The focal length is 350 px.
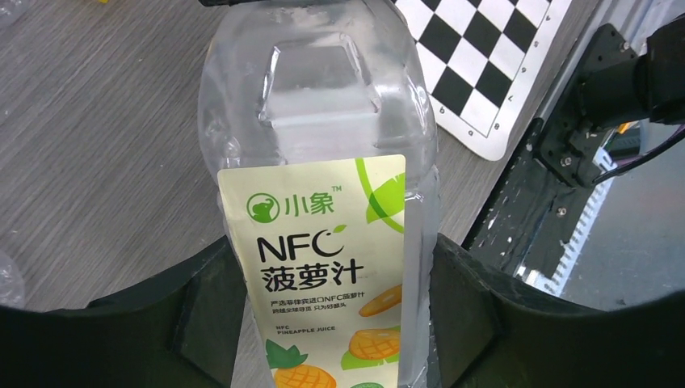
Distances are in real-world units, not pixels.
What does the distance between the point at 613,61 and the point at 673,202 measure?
0.679 ft

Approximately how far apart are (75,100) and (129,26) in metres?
0.066

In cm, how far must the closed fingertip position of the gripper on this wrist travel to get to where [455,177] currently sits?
22.4

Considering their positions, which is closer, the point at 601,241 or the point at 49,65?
the point at 49,65

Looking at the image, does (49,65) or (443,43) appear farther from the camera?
(443,43)

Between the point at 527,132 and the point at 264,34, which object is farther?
the point at 527,132

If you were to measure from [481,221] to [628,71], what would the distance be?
0.203 m

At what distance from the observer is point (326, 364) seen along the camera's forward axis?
13.5cm

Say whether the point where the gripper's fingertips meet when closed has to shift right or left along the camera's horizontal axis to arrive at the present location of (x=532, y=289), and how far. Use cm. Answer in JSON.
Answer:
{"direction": "right", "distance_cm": 5.0}

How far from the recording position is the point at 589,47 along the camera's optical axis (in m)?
0.400

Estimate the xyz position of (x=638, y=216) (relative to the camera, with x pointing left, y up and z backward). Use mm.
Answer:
(-366, -27, -427)

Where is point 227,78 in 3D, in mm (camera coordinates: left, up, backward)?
(33, 33, -100)

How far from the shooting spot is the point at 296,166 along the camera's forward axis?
0.322 ft

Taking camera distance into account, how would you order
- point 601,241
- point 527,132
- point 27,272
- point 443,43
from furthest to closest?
point 601,241, point 527,132, point 443,43, point 27,272

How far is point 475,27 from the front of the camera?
1.164 feet

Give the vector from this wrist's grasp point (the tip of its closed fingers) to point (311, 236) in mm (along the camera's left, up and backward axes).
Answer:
(6, 6, 42)

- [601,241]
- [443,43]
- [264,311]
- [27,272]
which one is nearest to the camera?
[264,311]

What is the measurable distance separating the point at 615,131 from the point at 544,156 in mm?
136

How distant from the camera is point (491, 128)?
13.99 inches

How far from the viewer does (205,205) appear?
0.263 meters

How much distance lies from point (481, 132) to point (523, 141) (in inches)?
2.30

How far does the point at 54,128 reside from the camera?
23.3cm

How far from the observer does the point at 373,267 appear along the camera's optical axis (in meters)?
0.115

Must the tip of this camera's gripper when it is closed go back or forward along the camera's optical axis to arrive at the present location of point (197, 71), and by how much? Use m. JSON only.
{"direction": "forward", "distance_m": 0.115}

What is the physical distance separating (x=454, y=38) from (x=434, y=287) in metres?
0.300

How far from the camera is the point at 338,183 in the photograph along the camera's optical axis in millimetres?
101

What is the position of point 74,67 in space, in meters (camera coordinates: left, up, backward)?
(0.184, 0.087, -0.238)
